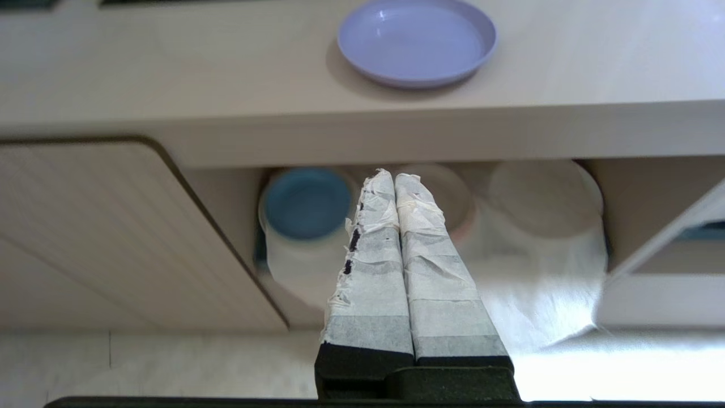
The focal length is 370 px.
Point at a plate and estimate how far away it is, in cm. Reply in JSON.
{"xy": [417, 41], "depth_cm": 48.8}
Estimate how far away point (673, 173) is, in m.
0.619
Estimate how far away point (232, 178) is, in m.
0.715
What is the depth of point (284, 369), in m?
1.117
